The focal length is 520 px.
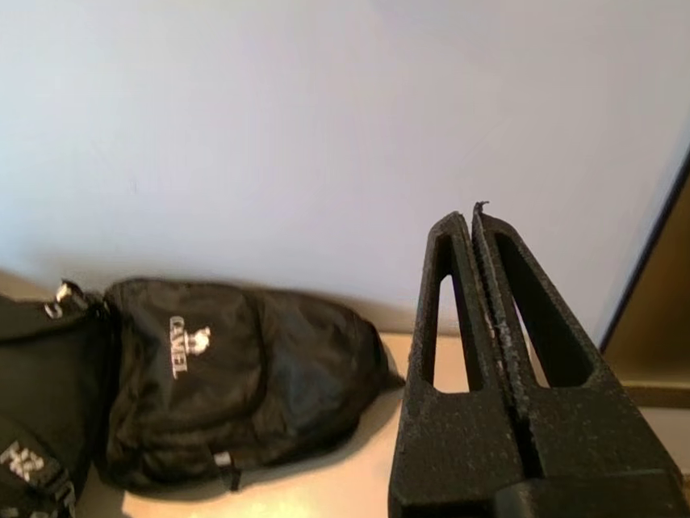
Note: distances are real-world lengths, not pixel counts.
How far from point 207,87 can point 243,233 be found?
24.2 cm

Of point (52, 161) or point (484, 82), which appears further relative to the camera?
point (52, 161)

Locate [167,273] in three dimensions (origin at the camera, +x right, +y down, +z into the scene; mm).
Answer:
(-295, 24, 904)

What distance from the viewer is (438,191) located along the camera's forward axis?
68.6 cm

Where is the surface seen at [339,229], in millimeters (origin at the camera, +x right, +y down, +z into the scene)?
(-7, -43, 767)

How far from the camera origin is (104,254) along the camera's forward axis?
89.0 cm

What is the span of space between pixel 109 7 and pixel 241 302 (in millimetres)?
444

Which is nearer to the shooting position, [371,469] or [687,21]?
[687,21]

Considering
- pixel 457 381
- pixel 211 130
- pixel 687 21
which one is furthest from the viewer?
pixel 457 381

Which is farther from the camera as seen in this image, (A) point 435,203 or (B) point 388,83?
(A) point 435,203

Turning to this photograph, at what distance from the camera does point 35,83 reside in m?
0.657

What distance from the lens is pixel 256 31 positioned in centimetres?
56.0

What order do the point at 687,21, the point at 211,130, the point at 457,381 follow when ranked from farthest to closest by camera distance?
1. the point at 457,381
2. the point at 211,130
3. the point at 687,21

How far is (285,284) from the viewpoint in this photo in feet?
2.893

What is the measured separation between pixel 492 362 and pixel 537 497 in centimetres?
2.7

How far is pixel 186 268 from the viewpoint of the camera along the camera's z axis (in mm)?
889

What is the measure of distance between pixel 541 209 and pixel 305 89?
34.6cm

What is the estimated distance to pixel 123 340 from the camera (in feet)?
2.854

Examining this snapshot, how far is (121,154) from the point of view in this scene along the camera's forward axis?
72.2 centimetres

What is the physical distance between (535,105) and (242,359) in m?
0.544

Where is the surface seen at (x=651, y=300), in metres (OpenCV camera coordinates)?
(0.514, 0.070, 0.819)

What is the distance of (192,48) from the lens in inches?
23.15

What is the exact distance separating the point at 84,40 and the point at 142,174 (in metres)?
0.189
